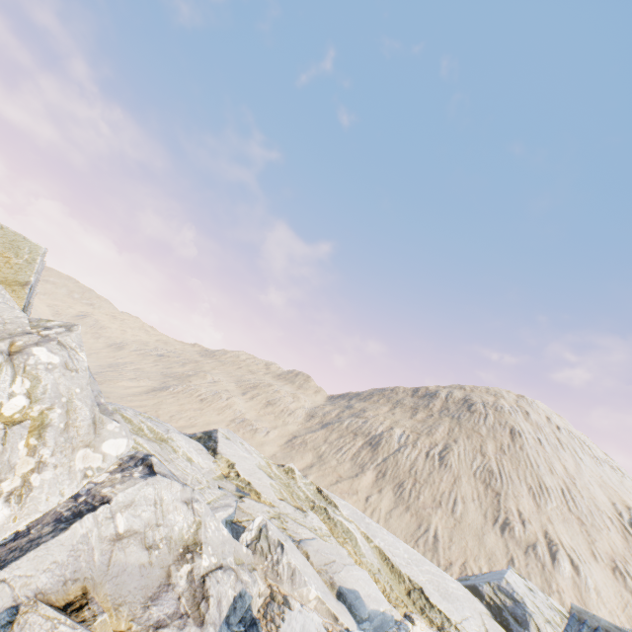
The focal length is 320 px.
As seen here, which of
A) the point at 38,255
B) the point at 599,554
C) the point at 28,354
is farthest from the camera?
the point at 599,554

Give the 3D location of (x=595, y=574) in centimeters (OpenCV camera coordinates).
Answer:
(3751, 3460, 4234)

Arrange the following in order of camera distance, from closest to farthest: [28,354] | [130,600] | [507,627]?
[130,600], [28,354], [507,627]

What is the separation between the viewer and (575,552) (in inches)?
1756

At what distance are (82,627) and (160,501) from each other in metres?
3.19

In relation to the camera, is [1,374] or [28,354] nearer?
[1,374]

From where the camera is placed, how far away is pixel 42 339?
963cm

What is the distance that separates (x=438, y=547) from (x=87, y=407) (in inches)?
1962

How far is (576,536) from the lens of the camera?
158 feet

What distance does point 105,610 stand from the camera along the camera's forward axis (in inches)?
284

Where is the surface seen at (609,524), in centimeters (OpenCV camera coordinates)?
(4834, 3437, 5200)

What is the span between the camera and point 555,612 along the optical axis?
21406 millimetres

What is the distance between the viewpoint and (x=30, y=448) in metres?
7.70

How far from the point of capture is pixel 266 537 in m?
11.6

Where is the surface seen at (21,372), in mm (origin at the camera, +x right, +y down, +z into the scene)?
(-7958, 1533, 8531)

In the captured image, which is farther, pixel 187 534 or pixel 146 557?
pixel 187 534

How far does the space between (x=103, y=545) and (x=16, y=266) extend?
1543cm

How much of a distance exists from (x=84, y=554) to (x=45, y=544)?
35.6 inches

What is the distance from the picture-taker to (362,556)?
59.0 feet

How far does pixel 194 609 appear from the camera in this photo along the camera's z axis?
8.10 m

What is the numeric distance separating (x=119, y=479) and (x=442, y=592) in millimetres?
19627

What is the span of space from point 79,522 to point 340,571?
34.8 feet

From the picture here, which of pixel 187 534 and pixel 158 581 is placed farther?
pixel 187 534
